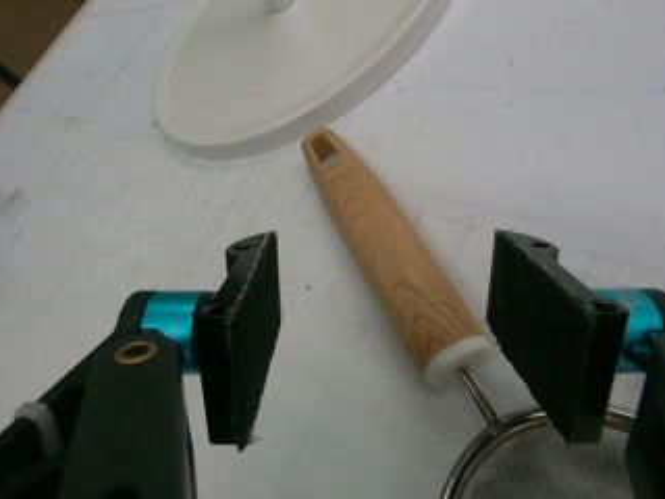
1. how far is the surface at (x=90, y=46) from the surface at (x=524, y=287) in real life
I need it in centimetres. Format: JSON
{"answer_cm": 50}
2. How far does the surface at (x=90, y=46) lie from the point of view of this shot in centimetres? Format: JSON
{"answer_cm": 44}
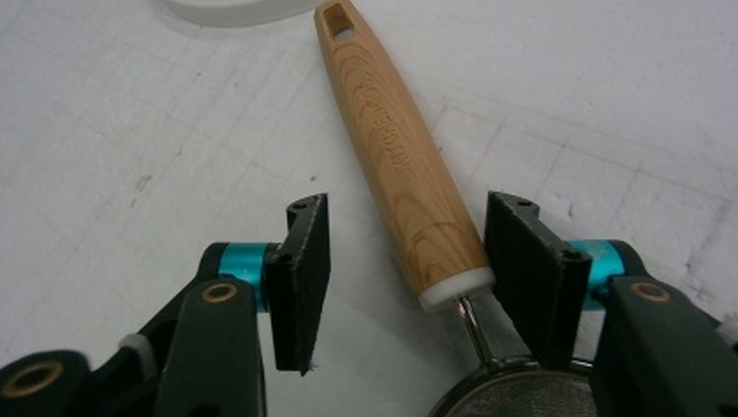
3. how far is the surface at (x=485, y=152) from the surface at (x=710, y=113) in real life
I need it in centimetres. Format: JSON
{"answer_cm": 6}
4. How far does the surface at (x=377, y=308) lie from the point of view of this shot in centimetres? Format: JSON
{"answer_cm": 11}
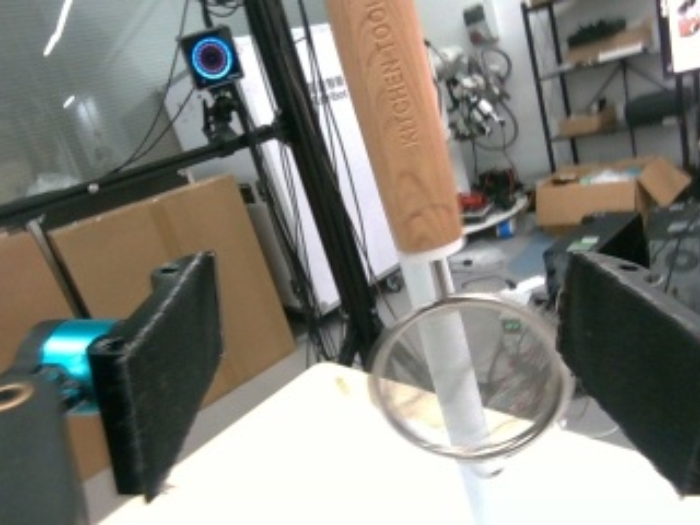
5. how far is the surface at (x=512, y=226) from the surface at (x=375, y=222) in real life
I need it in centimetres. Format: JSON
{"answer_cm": 95}
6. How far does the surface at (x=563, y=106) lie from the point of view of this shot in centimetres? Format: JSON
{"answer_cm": 288}
